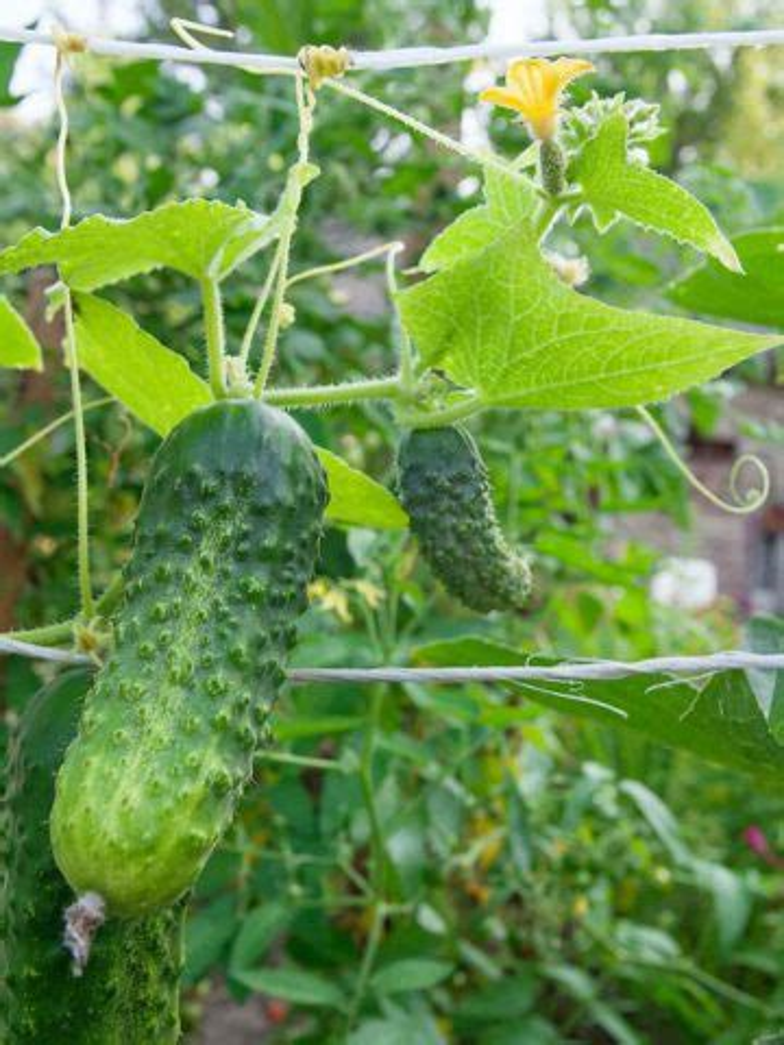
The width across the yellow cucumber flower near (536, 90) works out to 2.1 cm.
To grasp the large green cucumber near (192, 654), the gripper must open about 3.5 cm.
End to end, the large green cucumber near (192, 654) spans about 11.0 cm.
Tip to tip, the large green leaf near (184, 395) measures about 9.5 cm.
